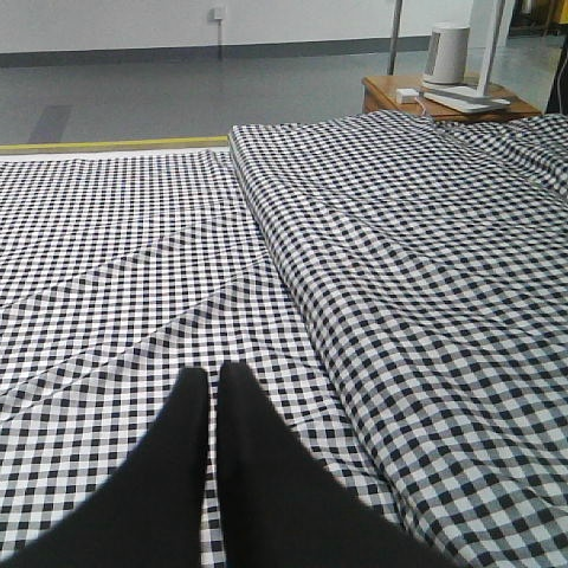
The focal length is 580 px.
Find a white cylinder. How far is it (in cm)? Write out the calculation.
Position in the image: (446, 56)
Endpoints: (428, 50), (465, 57)
Apparent size = √((465 - 428)² + (57 - 50)²) = 38 px
Actual size ≈ 11.8 cm
Distance from the camera = focal length · actual size / apparent size = 580 · 11.8 / 38 = 180.1 cm
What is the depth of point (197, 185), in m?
1.326
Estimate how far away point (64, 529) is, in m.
0.063
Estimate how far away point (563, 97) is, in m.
2.264
